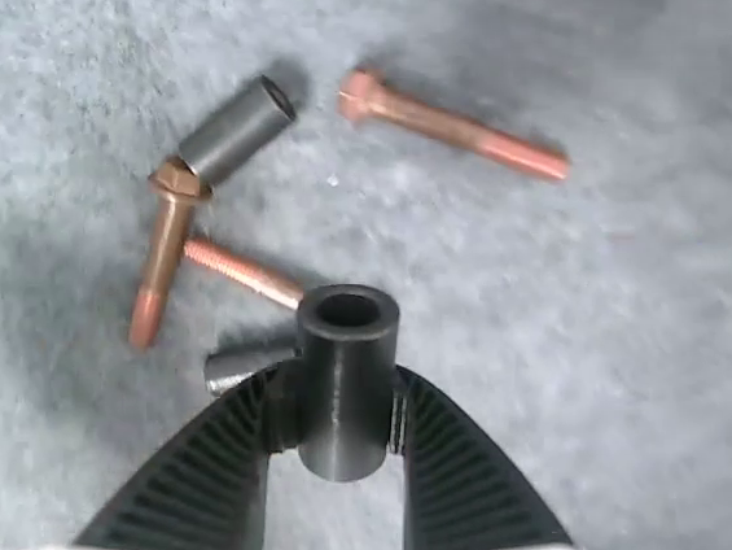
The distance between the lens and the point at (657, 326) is 20.9 cm.
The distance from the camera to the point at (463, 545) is 7.9 cm.
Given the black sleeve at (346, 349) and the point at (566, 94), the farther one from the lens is the point at (566, 94).
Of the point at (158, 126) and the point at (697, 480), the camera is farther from the point at (697, 480).
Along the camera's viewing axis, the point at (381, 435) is 11.7 cm out.
